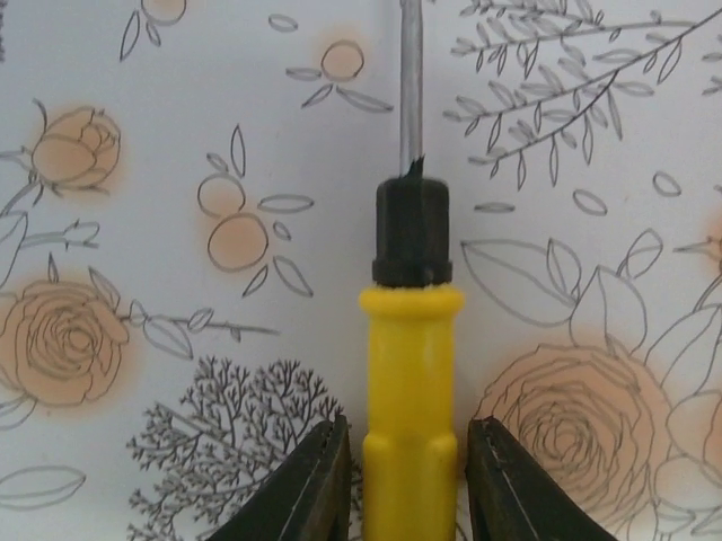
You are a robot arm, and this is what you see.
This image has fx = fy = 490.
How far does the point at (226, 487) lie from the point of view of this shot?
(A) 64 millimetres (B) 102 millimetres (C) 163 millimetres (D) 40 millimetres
B
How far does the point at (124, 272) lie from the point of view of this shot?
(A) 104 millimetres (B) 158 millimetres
A
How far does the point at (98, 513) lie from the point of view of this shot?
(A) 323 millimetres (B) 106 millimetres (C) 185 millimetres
B
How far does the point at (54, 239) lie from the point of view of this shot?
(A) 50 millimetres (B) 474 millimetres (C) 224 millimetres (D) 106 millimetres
D
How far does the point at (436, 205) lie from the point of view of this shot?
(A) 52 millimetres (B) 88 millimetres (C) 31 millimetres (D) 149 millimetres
B
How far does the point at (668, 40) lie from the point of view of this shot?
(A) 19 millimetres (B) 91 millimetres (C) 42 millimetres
B
